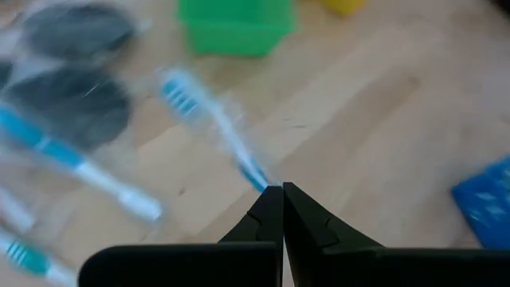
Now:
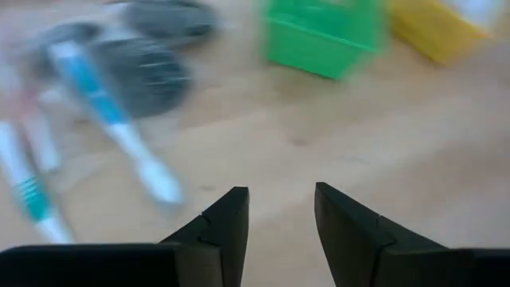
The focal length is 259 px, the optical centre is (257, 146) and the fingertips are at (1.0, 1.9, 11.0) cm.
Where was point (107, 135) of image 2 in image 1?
[71, 178]
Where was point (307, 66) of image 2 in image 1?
[234, 52]
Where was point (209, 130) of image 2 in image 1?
[162, 141]
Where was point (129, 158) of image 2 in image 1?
[103, 193]
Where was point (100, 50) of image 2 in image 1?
[21, 93]
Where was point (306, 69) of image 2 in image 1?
[234, 54]
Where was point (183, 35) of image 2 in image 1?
[104, 51]
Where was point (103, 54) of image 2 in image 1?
[28, 97]
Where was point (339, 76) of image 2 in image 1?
[266, 53]
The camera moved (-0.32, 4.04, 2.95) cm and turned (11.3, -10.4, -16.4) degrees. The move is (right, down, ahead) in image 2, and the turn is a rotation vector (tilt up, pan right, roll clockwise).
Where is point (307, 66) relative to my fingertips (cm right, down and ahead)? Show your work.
In image 1: (234, 52)
Lens distortion: small
With the camera's turn undone = (234, 52) rotated by (-11.3, 10.4, 16.4) degrees = (300, 110)
Shift in y = 110 − 66 = 44 px
Pixels from centre = 110 − 146 = -36 px
Depth = (focal length × move down − pixels from centre × move ahead) / shift = (259 × 4.04 − (-36) × 2.95) / 44 = (1046.36 − (-106.2)) / 44 = 1152.56 / 44 = 26.2 cm
Right of the camera = (x − centre x) × depth / focal length = (307 − 257) × 26.2 / 259 = 5.1 cm
Down from the camera = (y − centre y) × depth / focal length = (66 − 146) × 26.2 / 259 = -8.1 cm
From the fingertips = (right, down, depth) − fingertips = (5.1, -8.1, 26.2) − (1.0, 1.9, 11.0) = (4.1, -10.0, 15.2) cm
Between the fingers? no
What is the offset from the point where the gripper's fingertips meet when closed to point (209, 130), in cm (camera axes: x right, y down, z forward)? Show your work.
In image 1: (162, 141)
Lens distortion: small
With the camera's turn undone = (162, 141) rotated by (-11.3, 10.4, 16.4) degrees = (210, 172)
Shift in y = 172 − 130 = 42 px
Pixels from centre = 172 − 146 = 26 px
Depth = (focal length × move down − pixels from centre × move ahead) / shift = (259 × 4.04 − 26 × 2.95) / 42 = (1046.36 − 76.7) / 42 = 969.66 / 42 = 23.1 cm
Right of the camera = (x − centre x) × depth / focal length = (209 − 257) × 23.1 / 259 = -4.3 cm
Down from the camera = (y − centre y) × depth / focal length = (130 − 146) × 23.1 / 259 = -1.4 cm
From the fingertips = (right, down, depth) − fingertips = (-4.3, -1.4, 23.1) − (1.0, 1.9, 11.0) = (-5.3, -3.3, 12.1) cm
Between the fingers? no
